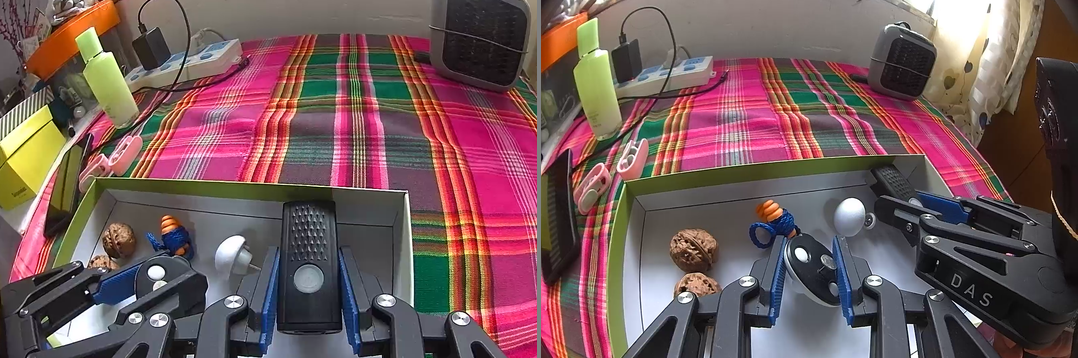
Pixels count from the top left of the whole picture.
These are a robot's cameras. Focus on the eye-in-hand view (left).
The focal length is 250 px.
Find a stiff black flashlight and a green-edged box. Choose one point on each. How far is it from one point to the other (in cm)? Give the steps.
Stiff black flashlight: pixel (309, 264), depth ≈ 10.6 cm
Green-edged box: pixel (406, 240), depth ≈ 10.7 cm
Gap across the image ≈ 4.6 cm
Depth gap = 10.7 - 10.6 = 0.1 cm
Straight-line distance = √(gap across the image² + depth gap²) = √(4.6² + 0.1²) = 4.6 cm
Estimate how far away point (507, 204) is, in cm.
13.7
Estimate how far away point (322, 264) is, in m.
0.105
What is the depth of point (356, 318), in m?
0.072
